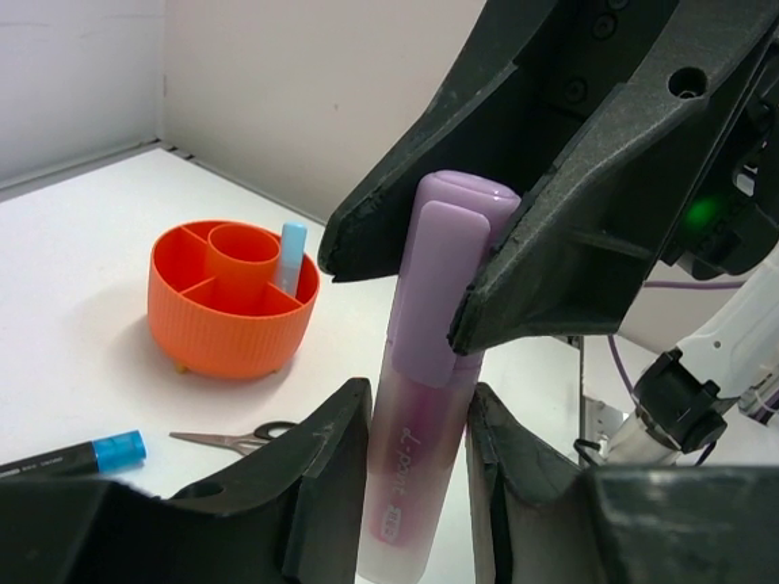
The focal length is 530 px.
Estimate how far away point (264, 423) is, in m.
0.47
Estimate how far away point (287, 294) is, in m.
0.47
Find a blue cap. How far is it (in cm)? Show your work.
Location: (122, 450)
Edge pixels: (116, 435), (124, 468)
Apparent size = sqrt((124 - 116)^2 + (468 - 435)^2) = 34 px
Physical size ≈ 2.5 cm
Depth = focal length * physical size / apparent size = 530 * 2.5 / 34 = 39.0 cm
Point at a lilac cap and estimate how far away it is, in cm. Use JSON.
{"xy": [462, 210], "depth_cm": 10.3}
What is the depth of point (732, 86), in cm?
11.8
